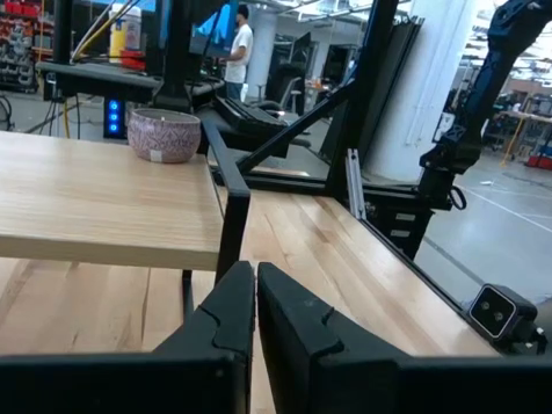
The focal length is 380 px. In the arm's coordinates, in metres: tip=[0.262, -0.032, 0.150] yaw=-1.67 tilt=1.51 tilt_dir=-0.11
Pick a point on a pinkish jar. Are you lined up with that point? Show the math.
Pinkish jar: at (165, 133)
Going straight down, the gripper lands: below the picture
Offset right in the picture ~ -0.056 m
Offset up in the picture ~ 0.210 m
Picture right, in the arm's axes = (cos(yaw), sin(yaw)) = (cos(-1.67), sin(-1.67)) = (-0.099, -0.995)
Picture up, in the arm's axes = (-sin(yaw), cos(yaw)) = (0.995, -0.099)
Move = offset right * picture right + offset up * picture up = -0.056 * (-0.099, -0.995) + 0.210 * (0.995, -0.099) = (0.214, 0.035) m
Target = tip + move = (0.262, -0.032) + (0.214, 0.035) = (0.476, 0.003) m
Distance to move = sqrt(0.214**2 + 0.035**2) = 0.217 m
Lined up (within 0.02 m)? 0.217 >= 0.02, so no
